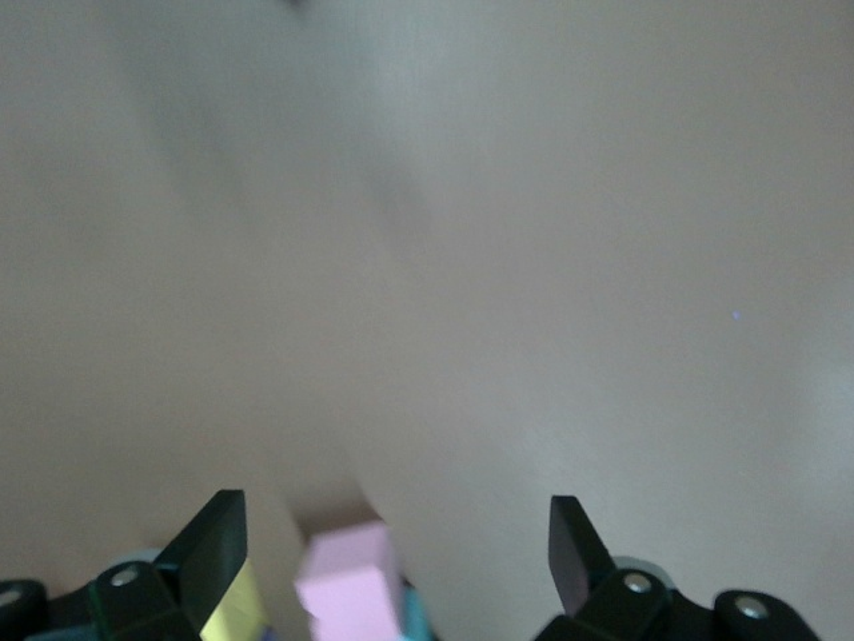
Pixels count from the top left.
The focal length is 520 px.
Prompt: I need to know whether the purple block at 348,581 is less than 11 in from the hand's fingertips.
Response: yes

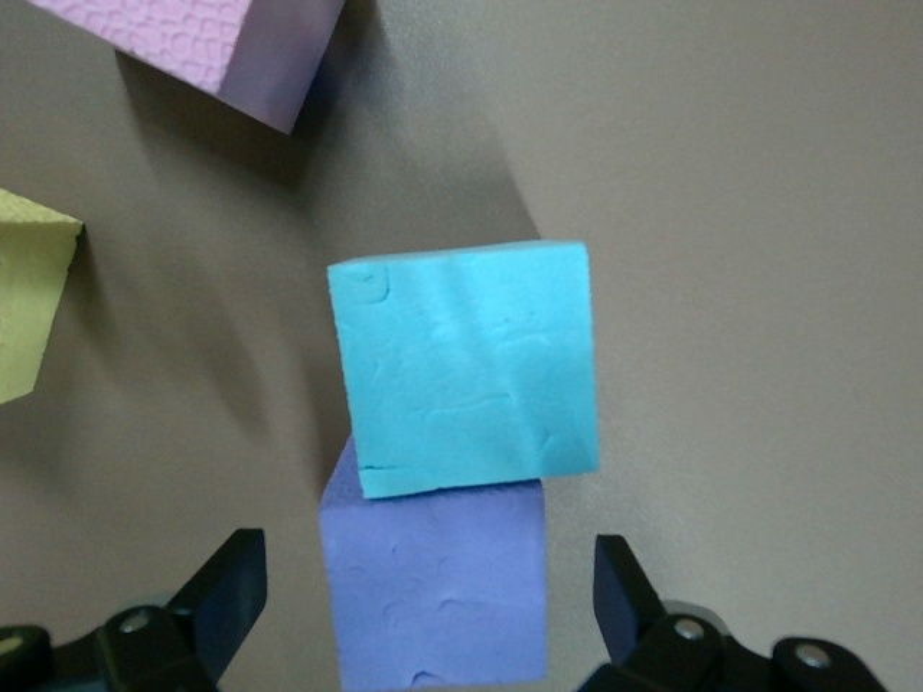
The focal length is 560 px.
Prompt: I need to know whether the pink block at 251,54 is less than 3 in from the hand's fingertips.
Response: no

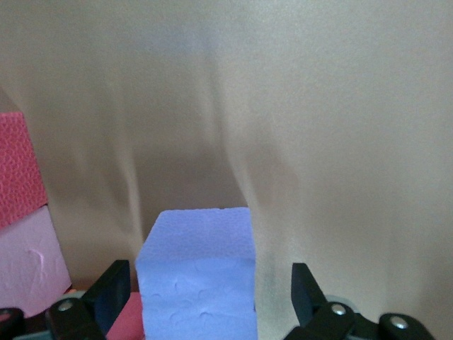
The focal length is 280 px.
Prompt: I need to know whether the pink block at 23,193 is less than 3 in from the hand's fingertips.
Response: no

